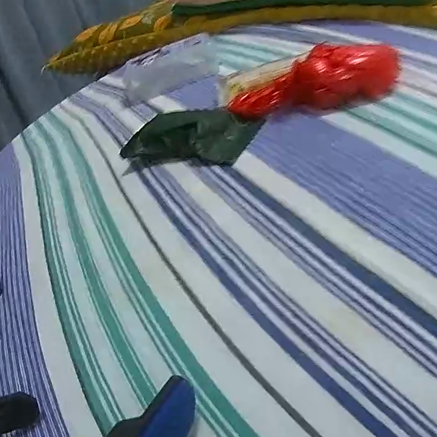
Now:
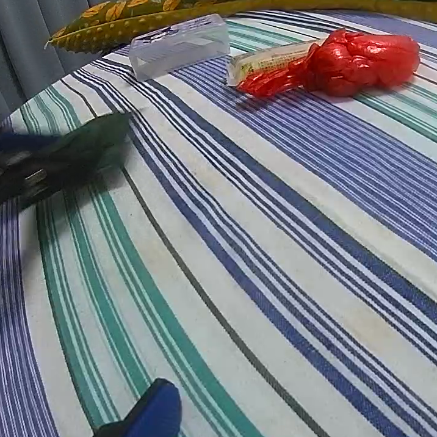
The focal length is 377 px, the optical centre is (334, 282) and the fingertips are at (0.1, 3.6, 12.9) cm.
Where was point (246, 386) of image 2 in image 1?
[239, 387]
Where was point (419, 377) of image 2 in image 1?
[402, 375]
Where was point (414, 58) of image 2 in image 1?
[395, 65]
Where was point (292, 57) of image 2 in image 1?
[278, 74]
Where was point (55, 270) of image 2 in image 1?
[63, 288]
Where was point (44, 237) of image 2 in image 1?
[51, 258]
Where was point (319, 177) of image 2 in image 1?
[305, 189]
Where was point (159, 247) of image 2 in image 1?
[158, 264]
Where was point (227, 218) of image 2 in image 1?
[220, 234]
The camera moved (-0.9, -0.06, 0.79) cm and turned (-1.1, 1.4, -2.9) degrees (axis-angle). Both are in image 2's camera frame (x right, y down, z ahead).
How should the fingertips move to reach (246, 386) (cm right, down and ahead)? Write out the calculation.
Match in image 1: (239, 387)
Lens distortion: too large to triangulate
Depth by eye: about 11.5 cm
Right of the camera: about -2.8 cm
Down from the camera: about 3.3 cm
Offset = (right, down, depth) - fingertips = (-2.8, 3.3, 11.5) - (0.1, 3.6, 12.9) = (-2.9, -0.3, -1.4) cm
Is that point where the fingertips would close? maybe
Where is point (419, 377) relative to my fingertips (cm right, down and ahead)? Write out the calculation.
Match in image 1: (402, 375)
Lens distortion: small
Without the rotation = (402, 375) rotated by (1.1, -1.4, 2.9) degrees = (388, 370)
Disparity in x = 388 - 419 = -31 px
Pixels from centre = 388 - 334 = 54 px
Depth = (focal length * move right - pixels from centre * move ahead) / disparity = (377 * (-0.9) - 54 * 0.79) / (-31) = (-339.3 - 42.66) / (-31) = -381.96 / (-31) = 12.3 cm
Right of the camera: about 2.9 cm
Down from the camera: about 3.2 cm
Offset = (right, down, depth) - fingertips = (2.9, 3.2, 12.3) - (0.1, 3.6, 12.9) = (2.8, -0.4, -0.6) cm
Is that point where the fingertips would close? maybe
